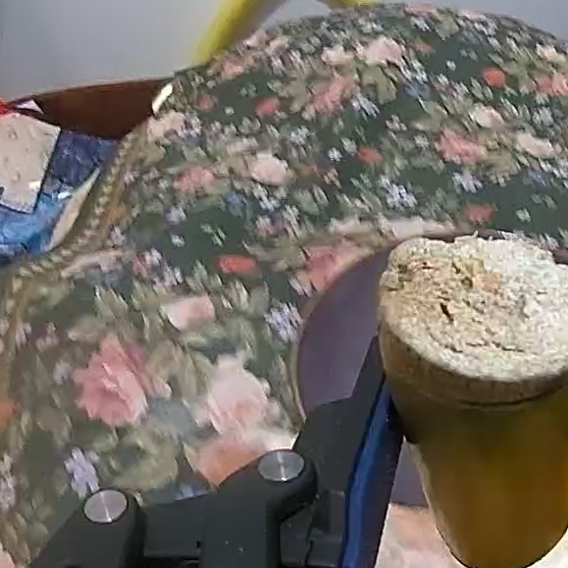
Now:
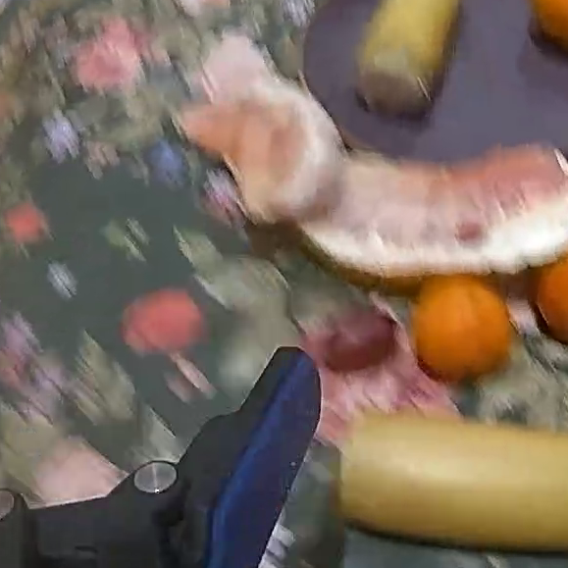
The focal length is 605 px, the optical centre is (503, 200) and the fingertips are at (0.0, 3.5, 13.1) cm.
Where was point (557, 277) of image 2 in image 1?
out of view
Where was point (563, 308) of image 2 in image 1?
out of view
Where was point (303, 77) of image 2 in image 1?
[301, 404]
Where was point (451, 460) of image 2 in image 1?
out of view
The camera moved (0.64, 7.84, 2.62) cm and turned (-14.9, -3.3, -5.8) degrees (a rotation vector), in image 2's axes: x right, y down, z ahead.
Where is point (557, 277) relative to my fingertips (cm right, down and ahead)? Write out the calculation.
Same point in image 1: out of view, so can't triangulate
Depth ≈ 20.7 cm
Right of the camera = (x - centre x) · depth / focal length = (557 - 503) · 20.7 / 605 = 1.8 cm
Down from the camera = (y - centre y) · depth / focal length = (277 - 200) · 20.7 / 605 = 2.6 cm
Offset = (right, down, depth) - fingertips = (1.8, 2.6, 20.7) - (0.0, 3.5, 13.1) = (1.8, -0.9, 7.6) cm
Between the fingers? no
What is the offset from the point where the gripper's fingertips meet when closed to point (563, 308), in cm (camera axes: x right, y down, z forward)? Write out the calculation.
Same point in image 1: out of view, so can't triangulate
Depth ≈ 20.5 cm
Right of the camera = (x - centre x) · depth / focal length = (563 - 503) · 20.5 / 605 = 2.0 cm
Down from the camera = (y - centre y) · depth / focal length = (308 - 200) · 20.5 / 605 = 3.7 cm
Offset = (right, down, depth) - fingertips = (2.0, 3.7, 20.5) - (0.0, 3.5, 13.1) = (2.0, 0.2, 7.4) cm
Between the fingers? no
